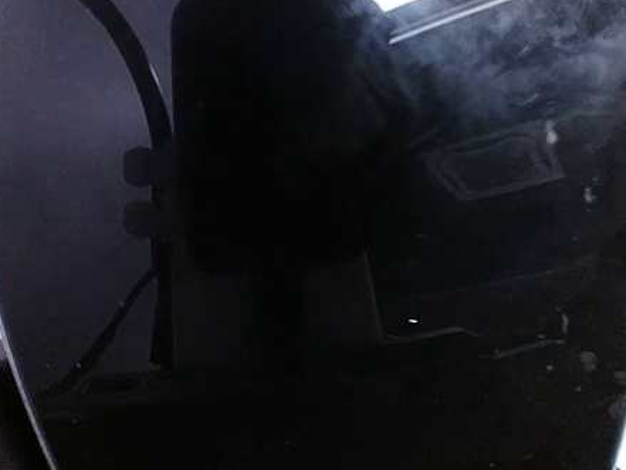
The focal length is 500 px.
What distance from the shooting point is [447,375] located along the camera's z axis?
0.052 metres

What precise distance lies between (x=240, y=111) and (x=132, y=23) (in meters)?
0.013

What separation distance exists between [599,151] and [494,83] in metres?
0.014

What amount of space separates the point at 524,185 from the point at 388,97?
0.64 inches

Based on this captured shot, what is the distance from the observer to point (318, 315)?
0.164 ft

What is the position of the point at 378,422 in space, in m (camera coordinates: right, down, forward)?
(0.007, 0.021, 0.053)

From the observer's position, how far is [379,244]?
0.160 feet

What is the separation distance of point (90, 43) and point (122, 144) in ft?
0.033

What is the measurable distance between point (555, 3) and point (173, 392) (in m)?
0.057

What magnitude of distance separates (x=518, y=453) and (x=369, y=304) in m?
0.029

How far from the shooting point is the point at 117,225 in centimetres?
4.7

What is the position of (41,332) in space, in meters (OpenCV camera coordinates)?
(-0.030, 0.011, 0.050)

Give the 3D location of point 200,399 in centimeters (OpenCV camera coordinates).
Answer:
(-1.2, 1.8, 5.2)

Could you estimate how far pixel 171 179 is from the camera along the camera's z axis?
4.6 cm

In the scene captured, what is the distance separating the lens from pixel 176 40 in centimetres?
4.2

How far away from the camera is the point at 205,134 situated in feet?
0.146

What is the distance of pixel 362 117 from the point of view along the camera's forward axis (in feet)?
0.147

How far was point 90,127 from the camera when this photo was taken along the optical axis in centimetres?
4.4
